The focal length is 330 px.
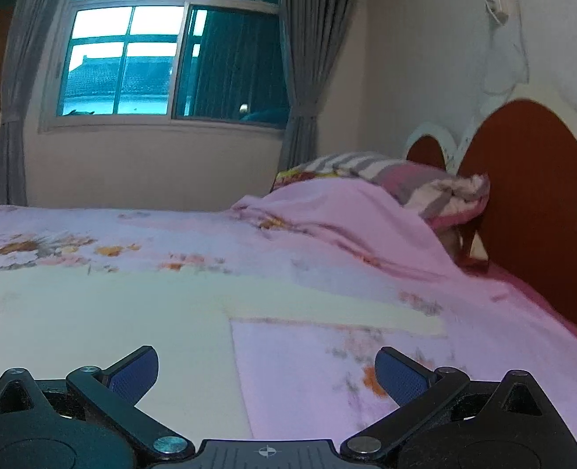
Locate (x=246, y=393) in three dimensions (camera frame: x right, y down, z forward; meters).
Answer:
(-0.041, 0.155, 0.297)

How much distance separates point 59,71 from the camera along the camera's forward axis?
4.985 feet

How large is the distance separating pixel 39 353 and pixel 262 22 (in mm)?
2201

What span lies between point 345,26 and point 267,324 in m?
2.081

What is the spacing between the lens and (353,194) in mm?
856

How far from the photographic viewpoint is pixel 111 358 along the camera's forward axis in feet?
0.998

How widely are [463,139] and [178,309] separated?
3.620ft

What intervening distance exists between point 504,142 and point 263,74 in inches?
60.34

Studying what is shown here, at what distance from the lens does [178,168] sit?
6.026ft

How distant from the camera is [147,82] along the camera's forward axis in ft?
5.764

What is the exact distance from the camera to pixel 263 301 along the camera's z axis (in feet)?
1.686

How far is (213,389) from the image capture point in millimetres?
293

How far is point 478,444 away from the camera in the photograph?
0.154 ft

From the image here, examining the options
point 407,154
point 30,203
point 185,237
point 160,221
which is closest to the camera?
point 185,237

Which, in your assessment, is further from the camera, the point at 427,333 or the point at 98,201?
the point at 98,201

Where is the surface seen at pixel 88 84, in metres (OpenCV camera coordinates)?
(-1.226, -0.989, 1.651)

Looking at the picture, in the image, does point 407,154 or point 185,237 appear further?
point 407,154

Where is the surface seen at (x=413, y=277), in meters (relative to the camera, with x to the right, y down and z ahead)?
(0.296, 0.095, 0.737)

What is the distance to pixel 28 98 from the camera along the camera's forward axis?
4.703ft

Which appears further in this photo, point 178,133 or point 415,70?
point 178,133

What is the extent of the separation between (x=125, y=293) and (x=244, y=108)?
1.721 m

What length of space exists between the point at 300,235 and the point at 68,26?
2089 millimetres

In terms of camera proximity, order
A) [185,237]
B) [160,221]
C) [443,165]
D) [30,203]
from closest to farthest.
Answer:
[185,237], [160,221], [443,165], [30,203]
